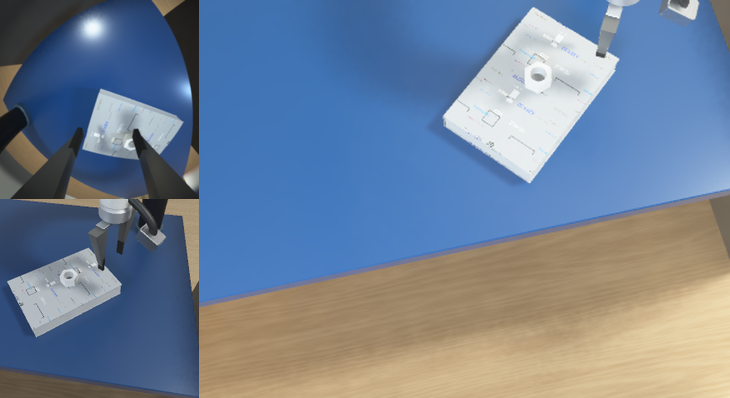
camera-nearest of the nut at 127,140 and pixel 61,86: the nut at 127,140
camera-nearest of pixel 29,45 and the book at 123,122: the book at 123,122
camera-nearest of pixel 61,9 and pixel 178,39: pixel 61,9
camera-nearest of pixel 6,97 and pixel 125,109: pixel 125,109
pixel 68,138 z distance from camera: 0.265 m
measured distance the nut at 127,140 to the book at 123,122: 0.040 m
